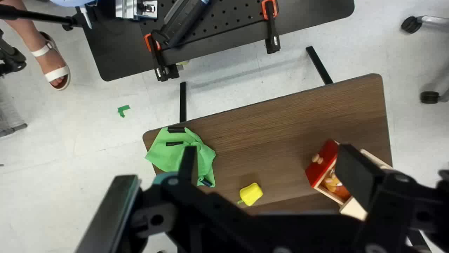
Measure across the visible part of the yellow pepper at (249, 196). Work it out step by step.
Physical size ≈ 5.1 cm
Edges: (241, 188), (254, 202)
Size in the image = √((254 − 241)² + (202 − 188)²) = 19 px
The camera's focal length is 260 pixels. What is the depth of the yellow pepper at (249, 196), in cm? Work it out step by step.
Distance from the camera = focal length × physical size / size in the image = 260 × 5.1 / 19 = 69.8 cm
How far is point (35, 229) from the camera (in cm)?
176.0
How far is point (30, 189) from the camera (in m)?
1.669
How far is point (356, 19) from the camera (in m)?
1.226
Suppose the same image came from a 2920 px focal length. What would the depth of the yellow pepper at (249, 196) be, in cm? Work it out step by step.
Distance from the camera = focal length × physical size / size in the image = 2920 × 5.1 / 19 = 783.8 cm
